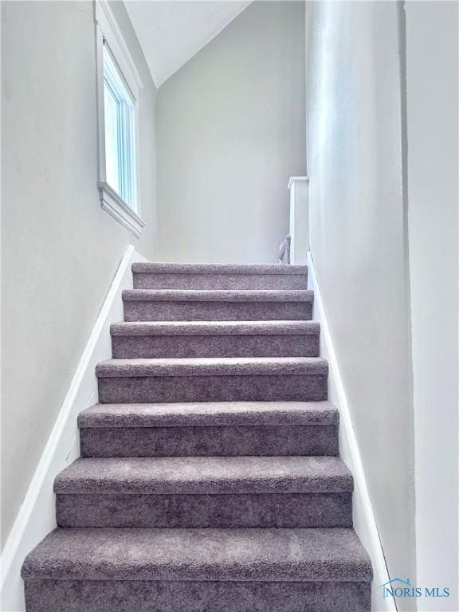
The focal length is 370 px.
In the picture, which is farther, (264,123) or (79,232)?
(264,123)

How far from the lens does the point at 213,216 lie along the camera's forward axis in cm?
331

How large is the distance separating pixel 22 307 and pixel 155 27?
7.92 feet

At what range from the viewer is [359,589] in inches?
40.1

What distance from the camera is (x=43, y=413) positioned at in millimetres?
1173

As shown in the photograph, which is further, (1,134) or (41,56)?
(41,56)

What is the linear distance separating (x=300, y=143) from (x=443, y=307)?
114 inches

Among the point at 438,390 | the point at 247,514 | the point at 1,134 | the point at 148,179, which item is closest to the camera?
the point at 438,390

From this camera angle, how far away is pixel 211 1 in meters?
2.81

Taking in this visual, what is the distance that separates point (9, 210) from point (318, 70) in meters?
1.63

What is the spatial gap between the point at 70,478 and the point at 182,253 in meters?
2.35

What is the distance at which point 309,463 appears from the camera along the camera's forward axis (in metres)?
1.29

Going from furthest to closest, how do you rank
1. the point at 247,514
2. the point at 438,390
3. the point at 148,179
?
the point at 148,179 → the point at 247,514 → the point at 438,390

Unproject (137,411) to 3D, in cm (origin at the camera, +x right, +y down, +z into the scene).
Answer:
(-34, 39, 138)

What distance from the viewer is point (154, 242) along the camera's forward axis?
3.12 metres

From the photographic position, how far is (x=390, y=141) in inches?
37.0

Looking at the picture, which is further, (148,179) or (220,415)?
(148,179)

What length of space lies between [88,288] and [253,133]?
7.86ft

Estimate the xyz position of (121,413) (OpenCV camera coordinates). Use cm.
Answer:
(-40, 40, 137)

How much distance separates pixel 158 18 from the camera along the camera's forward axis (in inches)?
97.7

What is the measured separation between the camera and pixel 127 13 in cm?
223

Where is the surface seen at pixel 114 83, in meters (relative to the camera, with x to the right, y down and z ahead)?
(-0.69, -1.34, 2.23)

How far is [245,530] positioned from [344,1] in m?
1.89
